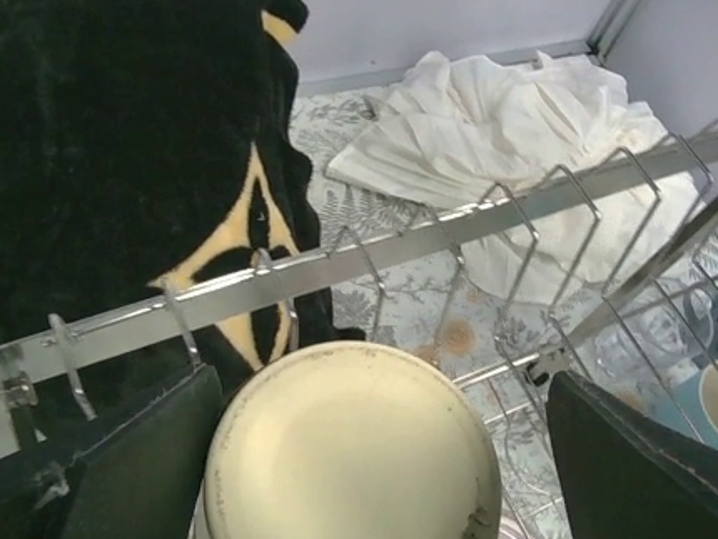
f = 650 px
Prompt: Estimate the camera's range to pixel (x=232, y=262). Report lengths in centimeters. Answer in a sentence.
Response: Pixel (x=232, y=262) lies at roughly 43.0 cm from the camera.

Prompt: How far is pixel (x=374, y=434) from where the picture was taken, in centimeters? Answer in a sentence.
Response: Along the camera's viewing axis, pixel (x=374, y=434) is 13.6 cm out.

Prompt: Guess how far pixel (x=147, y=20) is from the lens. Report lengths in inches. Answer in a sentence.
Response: Pixel (x=147, y=20) has a depth from the camera of 17.3 in.

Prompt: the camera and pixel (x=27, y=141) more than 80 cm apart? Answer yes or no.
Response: No.

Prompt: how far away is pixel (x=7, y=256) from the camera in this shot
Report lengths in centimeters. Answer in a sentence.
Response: From where the picture was taken, pixel (x=7, y=256) is about 36.3 cm away.

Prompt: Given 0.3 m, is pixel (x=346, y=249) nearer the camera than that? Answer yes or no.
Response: Yes.

